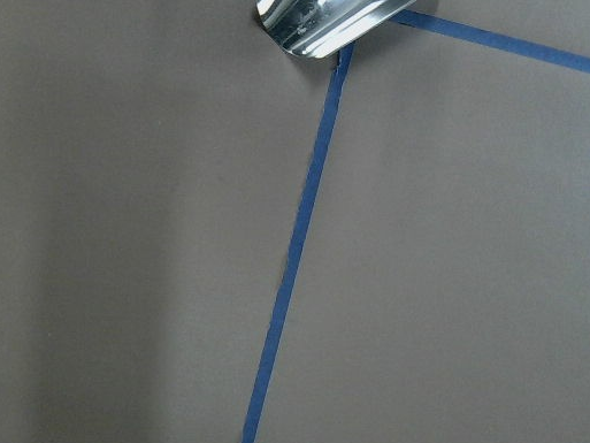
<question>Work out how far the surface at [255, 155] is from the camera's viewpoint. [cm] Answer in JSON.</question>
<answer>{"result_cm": 36.8}</answer>
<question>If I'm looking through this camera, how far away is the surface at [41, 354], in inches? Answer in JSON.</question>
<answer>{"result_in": 14.7}</answer>
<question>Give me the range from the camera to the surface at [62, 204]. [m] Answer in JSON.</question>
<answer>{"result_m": 0.361}</answer>
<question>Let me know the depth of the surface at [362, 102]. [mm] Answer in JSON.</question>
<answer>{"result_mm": 370}</answer>
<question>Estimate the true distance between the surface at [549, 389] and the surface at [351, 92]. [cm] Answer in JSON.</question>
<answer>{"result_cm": 26.4}</answer>
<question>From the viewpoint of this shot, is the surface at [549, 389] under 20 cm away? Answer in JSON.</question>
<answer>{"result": false}</answer>
